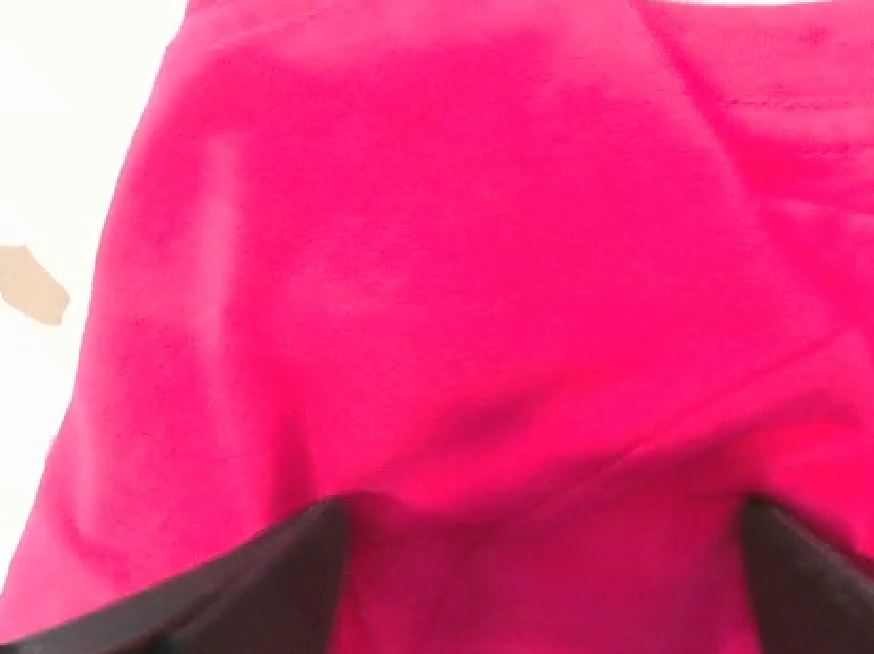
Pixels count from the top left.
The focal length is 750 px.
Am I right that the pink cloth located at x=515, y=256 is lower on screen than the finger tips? no
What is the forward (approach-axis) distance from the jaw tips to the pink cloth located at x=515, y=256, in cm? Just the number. 2.2
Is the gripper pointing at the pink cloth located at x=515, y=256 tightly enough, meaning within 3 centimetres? no
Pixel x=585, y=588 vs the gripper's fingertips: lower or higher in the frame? lower
